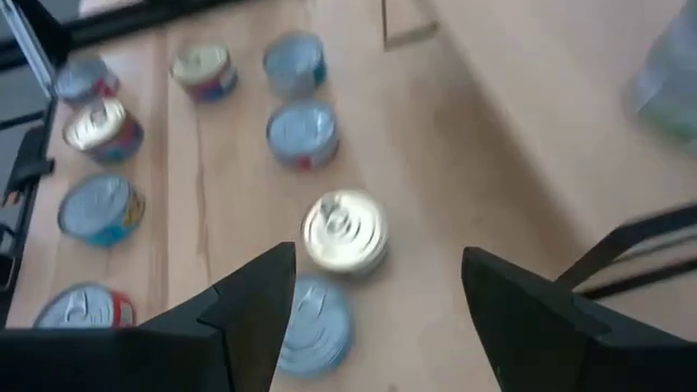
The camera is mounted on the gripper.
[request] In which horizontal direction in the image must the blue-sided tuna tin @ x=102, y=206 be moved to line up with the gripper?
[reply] right
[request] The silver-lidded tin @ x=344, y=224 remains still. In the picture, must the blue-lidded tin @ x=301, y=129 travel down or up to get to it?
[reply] down
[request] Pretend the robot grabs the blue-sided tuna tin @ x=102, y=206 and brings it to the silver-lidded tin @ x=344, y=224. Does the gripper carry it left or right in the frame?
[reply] right
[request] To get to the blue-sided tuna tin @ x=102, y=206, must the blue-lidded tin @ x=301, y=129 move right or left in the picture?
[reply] left
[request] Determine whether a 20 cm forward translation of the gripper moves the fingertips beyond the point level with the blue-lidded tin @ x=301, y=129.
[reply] nope
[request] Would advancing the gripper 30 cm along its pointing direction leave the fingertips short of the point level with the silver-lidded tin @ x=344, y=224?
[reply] nope
